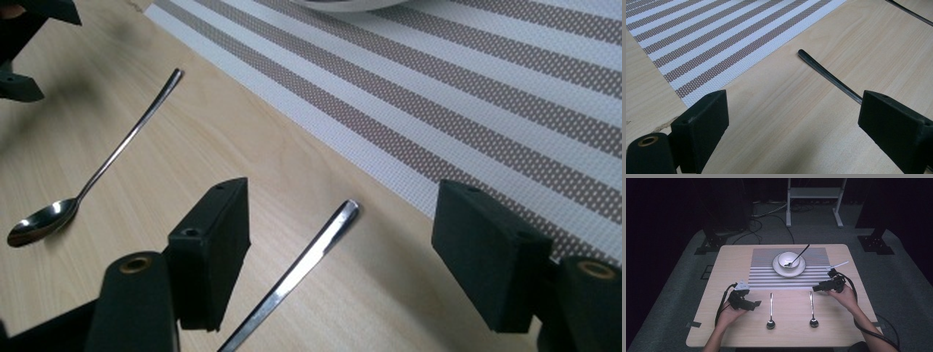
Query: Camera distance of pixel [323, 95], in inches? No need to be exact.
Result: 7in
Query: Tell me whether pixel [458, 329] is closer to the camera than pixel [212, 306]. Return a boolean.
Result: False
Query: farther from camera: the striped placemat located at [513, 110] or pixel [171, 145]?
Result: Pixel [171, 145]
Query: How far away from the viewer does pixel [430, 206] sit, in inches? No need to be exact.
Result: 6in
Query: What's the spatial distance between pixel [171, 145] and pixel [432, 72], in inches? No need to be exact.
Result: 7in
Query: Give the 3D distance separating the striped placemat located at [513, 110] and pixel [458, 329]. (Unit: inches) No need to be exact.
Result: 4in
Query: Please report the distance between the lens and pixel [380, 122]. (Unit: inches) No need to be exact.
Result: 7in
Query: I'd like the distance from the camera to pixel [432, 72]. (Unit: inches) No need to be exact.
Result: 7in
